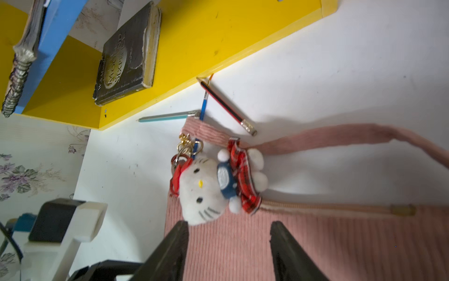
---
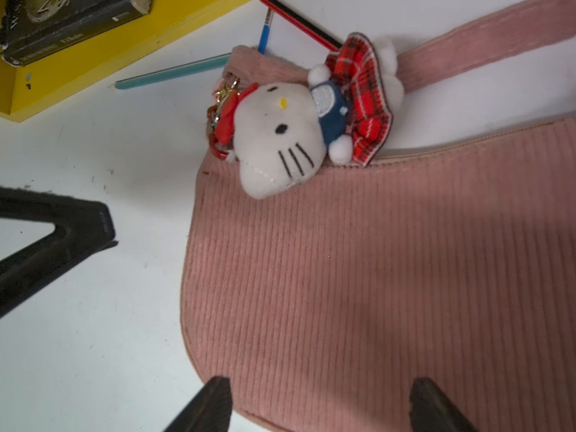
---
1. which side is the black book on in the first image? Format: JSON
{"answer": "left"}
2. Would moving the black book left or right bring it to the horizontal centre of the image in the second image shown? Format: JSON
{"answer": "right"}
